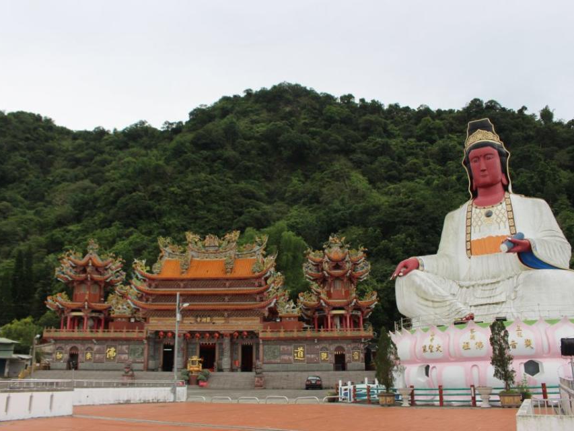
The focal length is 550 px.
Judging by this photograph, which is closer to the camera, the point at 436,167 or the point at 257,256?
the point at 257,256

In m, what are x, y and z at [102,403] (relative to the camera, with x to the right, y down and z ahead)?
(-6.16, 6.28, 18.46)

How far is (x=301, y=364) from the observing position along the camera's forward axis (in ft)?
108

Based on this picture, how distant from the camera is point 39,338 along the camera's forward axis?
44382mm

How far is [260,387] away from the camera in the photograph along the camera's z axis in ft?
96.0

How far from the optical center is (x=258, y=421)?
12.2 meters

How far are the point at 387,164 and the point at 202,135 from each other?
88.3ft

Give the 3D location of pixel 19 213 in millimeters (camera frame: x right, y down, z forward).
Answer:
(-33979, -213, 70331)

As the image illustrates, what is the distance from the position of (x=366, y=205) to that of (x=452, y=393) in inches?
1603

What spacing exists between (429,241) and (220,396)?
31483 millimetres

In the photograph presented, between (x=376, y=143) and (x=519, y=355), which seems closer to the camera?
(x=519, y=355)

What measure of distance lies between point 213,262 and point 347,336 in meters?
10.6

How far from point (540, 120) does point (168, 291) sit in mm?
65054

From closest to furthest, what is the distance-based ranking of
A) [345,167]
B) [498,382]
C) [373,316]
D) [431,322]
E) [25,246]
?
[498,382]
[431,322]
[373,316]
[25,246]
[345,167]

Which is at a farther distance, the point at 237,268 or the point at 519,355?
the point at 237,268

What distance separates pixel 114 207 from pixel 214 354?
36.3 m

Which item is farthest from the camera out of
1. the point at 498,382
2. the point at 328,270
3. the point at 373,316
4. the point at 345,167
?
the point at 345,167

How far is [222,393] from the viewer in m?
25.8

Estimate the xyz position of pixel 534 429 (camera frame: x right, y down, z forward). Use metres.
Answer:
(3.14, 2.71, 6.90)

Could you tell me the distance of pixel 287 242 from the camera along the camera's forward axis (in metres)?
52.2

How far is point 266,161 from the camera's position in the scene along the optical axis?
79015 millimetres

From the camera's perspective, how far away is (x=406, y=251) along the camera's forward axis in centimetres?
4914

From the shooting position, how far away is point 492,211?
76.3 ft
